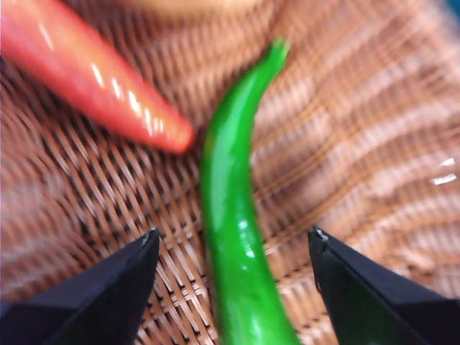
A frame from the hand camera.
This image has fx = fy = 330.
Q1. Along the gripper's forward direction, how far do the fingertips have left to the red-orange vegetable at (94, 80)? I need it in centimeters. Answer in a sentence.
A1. Looking down the gripper's axis, the fingertips are behind the red-orange vegetable at (94, 80) by 2.0 cm.

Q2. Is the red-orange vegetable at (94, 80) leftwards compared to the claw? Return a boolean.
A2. True

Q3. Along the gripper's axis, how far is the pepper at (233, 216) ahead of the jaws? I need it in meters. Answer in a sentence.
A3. The forward offset of the pepper at (233, 216) from the gripper's fingertips along the gripper's pointing direction is 0.012 m.

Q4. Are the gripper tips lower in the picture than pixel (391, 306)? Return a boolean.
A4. False.

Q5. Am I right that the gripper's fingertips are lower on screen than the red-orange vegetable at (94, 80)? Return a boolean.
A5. True.

